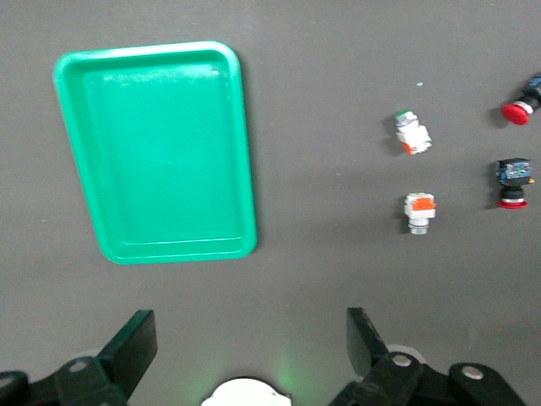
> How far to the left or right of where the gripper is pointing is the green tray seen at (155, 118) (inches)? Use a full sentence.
Seen from the wrist camera, the green tray is offset from the fingertips by 6.7 inches to the left.
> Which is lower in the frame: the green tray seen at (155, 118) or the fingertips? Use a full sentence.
In the frame, the fingertips appear lower than the green tray seen at (155, 118).
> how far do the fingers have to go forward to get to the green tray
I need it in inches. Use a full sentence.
The approach-axis offset between the TCP and the green tray is 13.8 inches.
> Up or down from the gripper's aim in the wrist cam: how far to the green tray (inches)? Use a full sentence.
Relative to where the jaws point in the wrist view, the green tray is 6.6 inches up.
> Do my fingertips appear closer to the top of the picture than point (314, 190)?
No.
